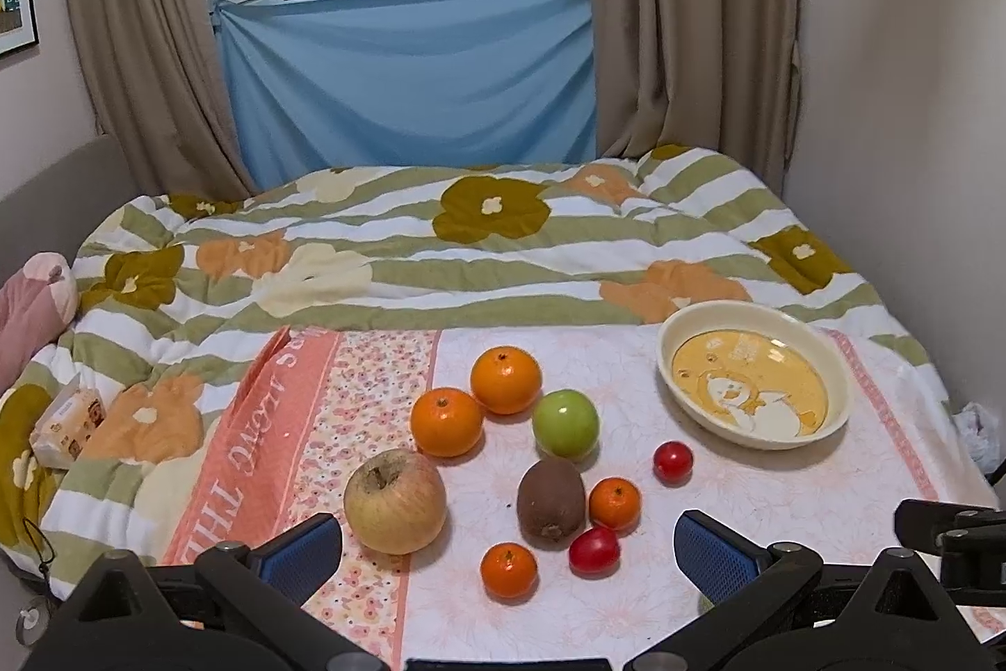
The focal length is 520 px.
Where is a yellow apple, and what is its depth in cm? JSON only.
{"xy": [395, 503], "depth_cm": 31.7}
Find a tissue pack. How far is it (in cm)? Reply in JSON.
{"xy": [69, 418], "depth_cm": 61.2}
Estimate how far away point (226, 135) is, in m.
1.27
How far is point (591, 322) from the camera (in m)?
0.81
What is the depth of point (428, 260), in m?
0.95
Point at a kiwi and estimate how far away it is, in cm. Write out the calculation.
Location: (552, 503)
Edge pixels: (515, 504), (586, 502)
Size in the image = sqrt((586 - 515)^2 + (504 - 502)^2) = 71 px
True size ≈ 4.9 cm
Depth = focal length * true size / size in the image = 520 * 4.9 / 71 = 35.9 cm
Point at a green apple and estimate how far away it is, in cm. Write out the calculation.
Location: (566, 425)
Edge pixels: (532, 415), (599, 433)
Size in the image = sqrt((599 - 532)^2 + (433 - 415)^2) = 69 px
True size ≈ 5.3 cm
Depth = focal length * true size / size in the image = 520 * 5.3 / 69 = 39.9 cm
